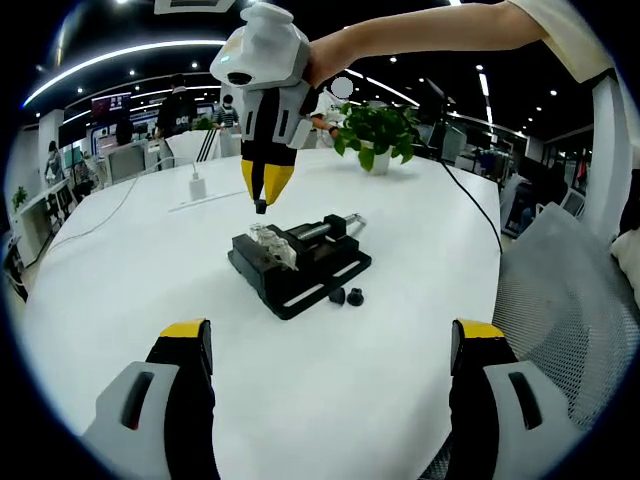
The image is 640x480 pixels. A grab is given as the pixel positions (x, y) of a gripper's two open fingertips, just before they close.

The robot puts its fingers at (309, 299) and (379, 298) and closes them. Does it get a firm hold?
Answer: No

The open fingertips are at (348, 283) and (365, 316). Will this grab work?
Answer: Yes

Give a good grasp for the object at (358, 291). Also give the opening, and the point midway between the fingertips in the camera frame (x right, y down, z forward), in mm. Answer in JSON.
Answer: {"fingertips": [[319, 309], [368, 291]], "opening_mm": 63, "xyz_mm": [18, 72, 215]}

